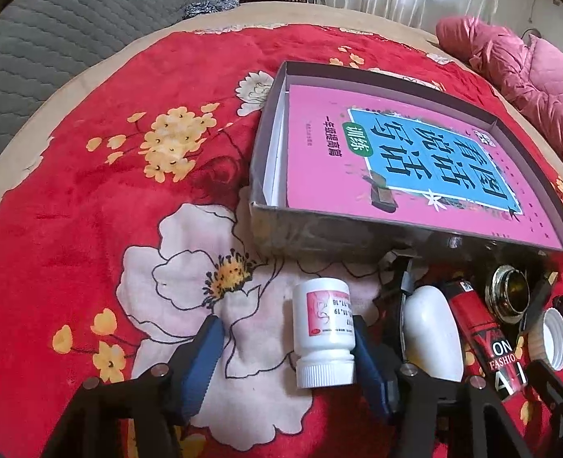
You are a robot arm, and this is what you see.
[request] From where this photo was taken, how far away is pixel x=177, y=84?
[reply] 9.5 inches.
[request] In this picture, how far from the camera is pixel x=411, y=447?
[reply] 1.4 inches.
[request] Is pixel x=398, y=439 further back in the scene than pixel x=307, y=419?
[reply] No.
